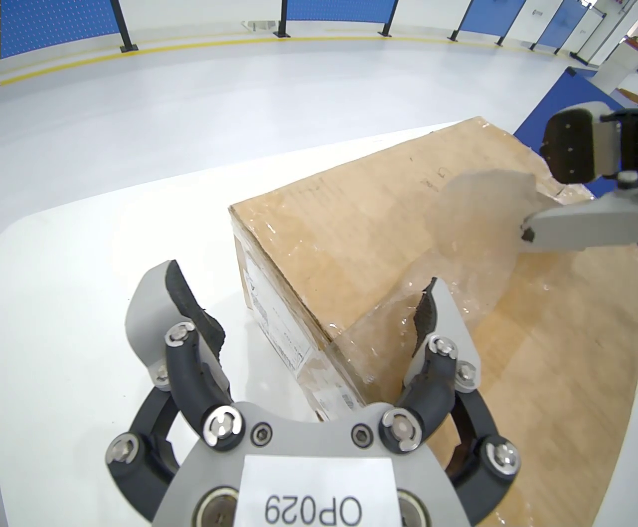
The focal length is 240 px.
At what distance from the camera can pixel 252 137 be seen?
1.452 metres

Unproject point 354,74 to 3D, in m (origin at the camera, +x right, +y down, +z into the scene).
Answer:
(0.407, -1.768, 2.094)

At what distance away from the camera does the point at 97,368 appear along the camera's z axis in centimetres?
53.5

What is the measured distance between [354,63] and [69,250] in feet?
8.933

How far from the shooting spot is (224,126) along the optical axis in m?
1.461

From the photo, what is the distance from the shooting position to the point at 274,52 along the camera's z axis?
208.0 cm

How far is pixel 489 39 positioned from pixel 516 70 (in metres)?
1.080

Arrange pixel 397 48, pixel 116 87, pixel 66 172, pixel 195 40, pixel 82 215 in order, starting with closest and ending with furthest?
pixel 82 215
pixel 66 172
pixel 116 87
pixel 195 40
pixel 397 48

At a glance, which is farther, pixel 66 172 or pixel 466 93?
pixel 466 93

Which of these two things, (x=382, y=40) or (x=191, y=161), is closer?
(x=191, y=161)

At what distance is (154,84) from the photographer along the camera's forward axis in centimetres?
158.1

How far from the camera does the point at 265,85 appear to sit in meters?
1.776

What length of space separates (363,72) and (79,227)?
2.526 metres

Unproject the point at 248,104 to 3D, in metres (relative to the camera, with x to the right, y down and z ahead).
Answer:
(-0.420, -1.148, 1.622)

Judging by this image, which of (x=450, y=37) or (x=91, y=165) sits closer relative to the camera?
(x=91, y=165)

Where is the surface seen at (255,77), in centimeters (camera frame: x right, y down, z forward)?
(-42.3, -150.7, 181.2)

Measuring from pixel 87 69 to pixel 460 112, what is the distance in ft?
10.060

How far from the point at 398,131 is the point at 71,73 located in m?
2.447

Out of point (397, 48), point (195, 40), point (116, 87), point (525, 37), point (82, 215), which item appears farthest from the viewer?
point (525, 37)

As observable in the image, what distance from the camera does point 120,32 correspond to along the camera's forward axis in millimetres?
1666

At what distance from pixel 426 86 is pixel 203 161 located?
229.2cm

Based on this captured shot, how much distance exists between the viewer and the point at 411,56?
8.416 ft

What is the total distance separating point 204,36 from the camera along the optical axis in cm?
201.5
